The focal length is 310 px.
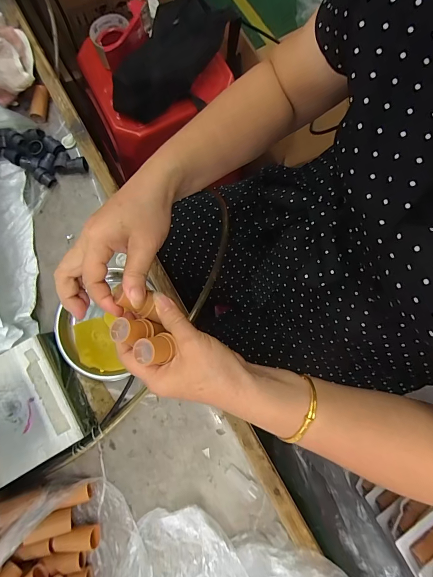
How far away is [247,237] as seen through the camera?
474 millimetres

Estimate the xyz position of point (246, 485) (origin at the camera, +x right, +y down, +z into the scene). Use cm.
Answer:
(3.1, 21.5, 36.9)

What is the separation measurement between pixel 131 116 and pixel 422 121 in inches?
22.50

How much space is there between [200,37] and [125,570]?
779 millimetres

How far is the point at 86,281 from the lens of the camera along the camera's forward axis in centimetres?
25.2

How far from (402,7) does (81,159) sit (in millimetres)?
364

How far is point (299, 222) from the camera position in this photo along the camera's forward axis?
1.111 ft

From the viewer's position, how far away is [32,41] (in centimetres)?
41.7

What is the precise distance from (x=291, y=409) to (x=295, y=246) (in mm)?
162

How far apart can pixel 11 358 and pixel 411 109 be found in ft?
1.35

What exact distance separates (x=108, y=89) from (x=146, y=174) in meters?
0.51

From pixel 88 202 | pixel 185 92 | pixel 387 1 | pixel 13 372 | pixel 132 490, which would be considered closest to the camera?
pixel 387 1

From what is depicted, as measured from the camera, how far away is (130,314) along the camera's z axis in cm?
28.2

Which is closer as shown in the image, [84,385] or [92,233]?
[92,233]

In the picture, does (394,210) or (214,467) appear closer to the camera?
(394,210)

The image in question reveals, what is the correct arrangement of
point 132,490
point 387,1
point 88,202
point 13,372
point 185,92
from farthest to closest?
point 185,92, point 88,202, point 132,490, point 13,372, point 387,1

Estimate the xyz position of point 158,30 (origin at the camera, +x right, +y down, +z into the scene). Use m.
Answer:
(-0.100, -0.443, 0.498)

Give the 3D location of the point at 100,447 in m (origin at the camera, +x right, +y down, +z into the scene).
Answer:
(-0.139, 0.186, 0.375)

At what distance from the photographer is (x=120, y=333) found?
0.26 metres

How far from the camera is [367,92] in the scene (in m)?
0.19

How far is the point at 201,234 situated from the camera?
0.49 meters

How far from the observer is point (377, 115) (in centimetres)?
19.1

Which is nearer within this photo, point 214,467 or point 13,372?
point 13,372
